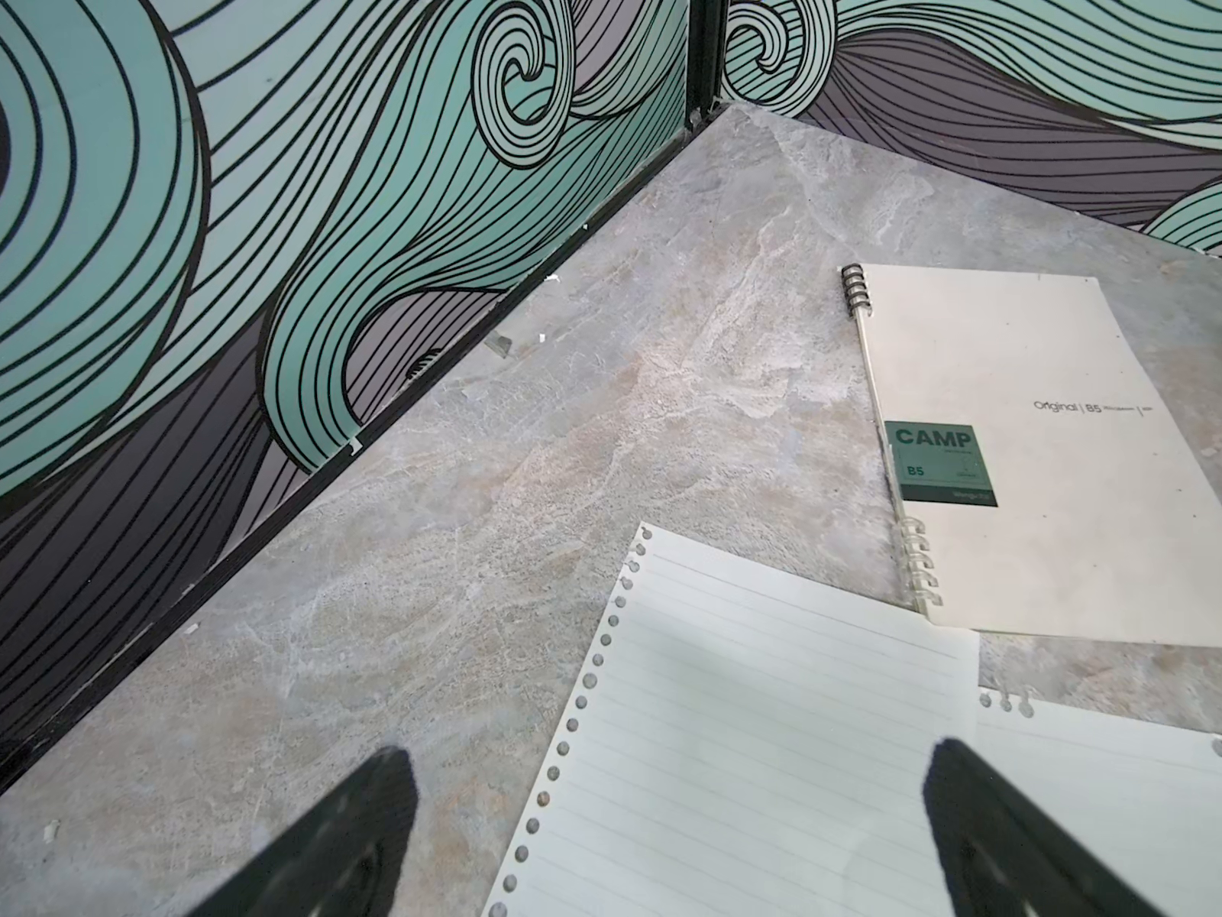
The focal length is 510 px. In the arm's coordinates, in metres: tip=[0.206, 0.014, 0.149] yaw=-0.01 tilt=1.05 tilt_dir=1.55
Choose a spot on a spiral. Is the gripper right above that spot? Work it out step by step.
Spiral: pixel (522, 43)
Where the gripper would land: (662, 797)
Gap right in the picture ≈ -0.099 m
Gap up in the picture ≈ 0.420 m
Picture right, in the arm's axes = (cos(yaw), sin(yaw)) = (cos(-0.01), sin(-0.01)) = (1.000, -0.010)
Picture up, in the arm's axes = (-sin(yaw), cos(yaw)) = (0.010, 1.000)
Move = gap right * picture right + gap up * picture up = -0.099 * (1.000, -0.010) + 0.420 * (0.010, 1.000) = (-0.095, 0.421) m
Goal = tip + move = (0.206, 0.014) + (-0.095, 0.421) = (0.111, 0.435) m
Length of the move = sqrt((-0.095)^2 + 0.421^2) = 0.432 m
Lined up (within 0.02 m)? 0.432 >= 0.02, so no
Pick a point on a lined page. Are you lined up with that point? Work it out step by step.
Lined page: pixel (767, 701)
Where the gripper would land: (662, 797)
Gap right in the picture ≈ 0.049 m
Gap up in the picture ≈ 0.035 m
Picture right, in the arm's axes = (cos(yaw), sin(yaw)) = (cos(-0.01), sin(-0.01)) = (1.000, -0.010)
Picture up, in the arm's axes = (-sin(yaw), cos(yaw)) = (0.010, 1.000)
Move = gap right * picture right + gap up * picture up = 0.049 * (1.000, -0.010) + 0.035 * (0.010, 1.000) = (0.049, 0.035) m
Goal = tip + move = (0.206, 0.014) + (0.049, 0.035) = (0.255, 0.049) m
Length of the move = sqrt(0.049^2 + 0.035^2) = 0.060 m
Lined up (within 0.02 m)? 0.060 >= 0.02, so no
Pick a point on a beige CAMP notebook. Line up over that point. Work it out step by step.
Beige CAMP notebook: pixel (1068, 529)
Where the gripper would land: (662, 797)
Gap right in the picture ≈ 0.225 m
Gap up in the picture ≈ 0.117 m
Picture right, in the arm's axes = (cos(yaw), sin(yaw)) = (cos(-0.01), sin(-0.01)) = (1.000, -0.010)
Picture up, in the arm's axes = (-sin(yaw), cos(yaw)) = (0.010, 1.000)
Move = gap right * picture right + gap up * picture up = 0.225 * (1.000, -0.010) + 0.117 * (0.010, 1.000) = (0.226, 0.115) m
Goal = tip + move = (0.206, 0.014) + (0.226, 0.115) = (0.432, 0.129) m
Length of the move = sqrt(0.226^2 + 0.115^2) = 0.254 m
Lined up to begin with (within 0.02 m)? 0.254 >= 0.02, so no
